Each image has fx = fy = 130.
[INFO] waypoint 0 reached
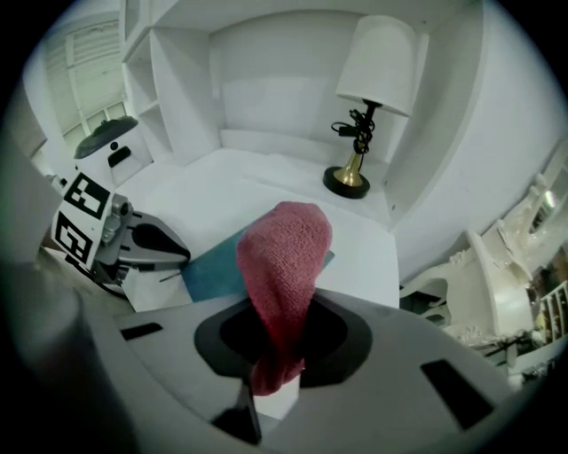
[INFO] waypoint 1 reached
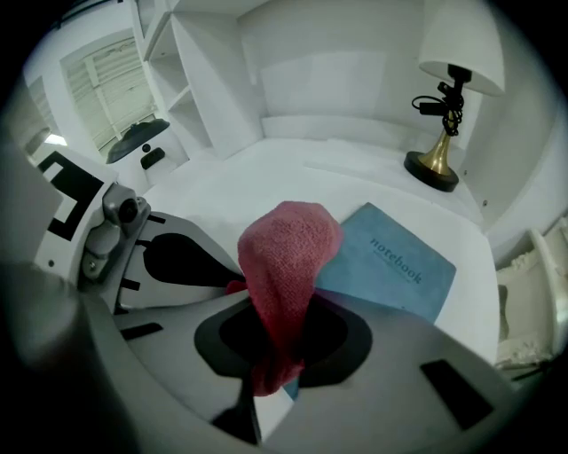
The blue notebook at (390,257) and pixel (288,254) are 0.120 meters apart.
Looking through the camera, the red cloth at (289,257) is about 0.076 meters away.
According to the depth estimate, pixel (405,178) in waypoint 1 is 0.203 meters from the camera.
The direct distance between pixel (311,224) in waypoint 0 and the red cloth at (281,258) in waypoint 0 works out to 0.034 meters.
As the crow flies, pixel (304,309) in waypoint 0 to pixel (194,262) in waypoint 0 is 0.200 meters.
